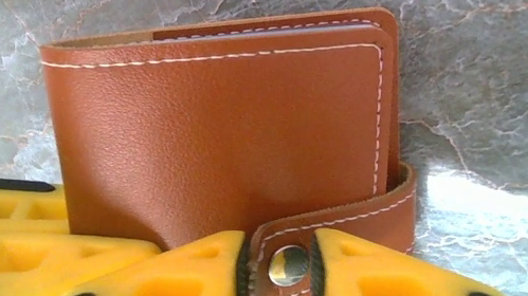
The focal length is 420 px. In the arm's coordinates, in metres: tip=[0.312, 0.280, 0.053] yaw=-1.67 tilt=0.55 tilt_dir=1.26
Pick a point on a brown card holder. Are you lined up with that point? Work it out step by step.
Brown card holder: at (251, 126)
Where the gripper would land: (282, 247)
Offset right in the picture ~ -0.007 m
Offset up in the picture ~ 0.028 m
Picture right, in the arm's axes = (cos(yaw), sin(yaw)) = (cos(-1.67), sin(-1.67)) = (-0.099, -0.995)
Picture up, in the arm's axes = (-sin(yaw), cos(yaw)) = (0.995, -0.099)
Move = offset right * picture right + offset up * picture up = -0.007 * (-0.099, -0.995) + 0.028 * (0.995, -0.099) = (0.029, 0.004) m
Goal = tip + move = (0.312, 0.280) + (0.029, 0.004) = (0.341, 0.284) m
Distance to move = sqrt(0.029**2 + 0.004**2) = 0.029 m
Lined up (within 0.02 m)? 0.029 >= 0.02, so no
